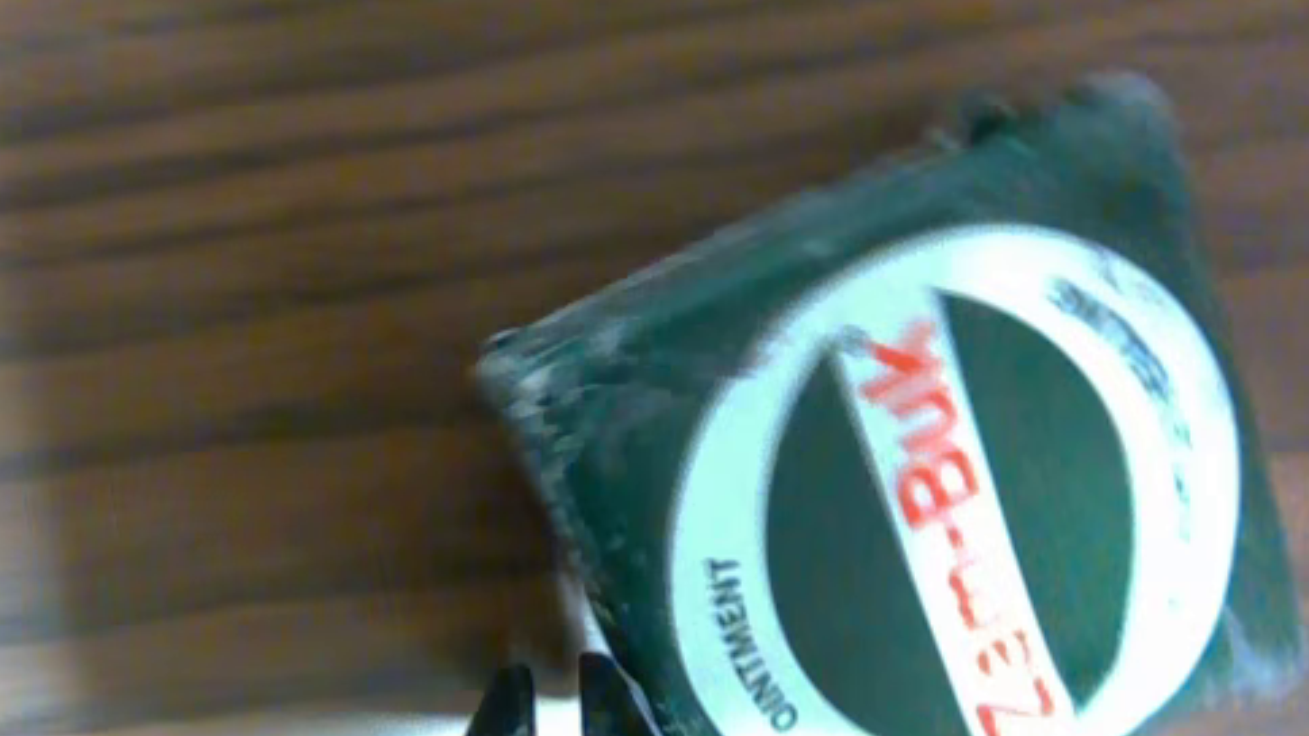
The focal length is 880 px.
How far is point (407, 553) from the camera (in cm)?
9.6
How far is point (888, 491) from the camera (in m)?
0.079
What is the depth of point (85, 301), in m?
0.086
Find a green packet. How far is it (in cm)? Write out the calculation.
Position in the image: (885, 428)
Edge pixels: (615, 651), (1231, 361)
Span in pixels = √((1231 - 615)² + (651 - 361)²) = 681 px
Actual span ≈ 6.7 cm
Distance = focal length · actual span / span in pixels = 880 · 6.7 / 681 = 8.7 cm
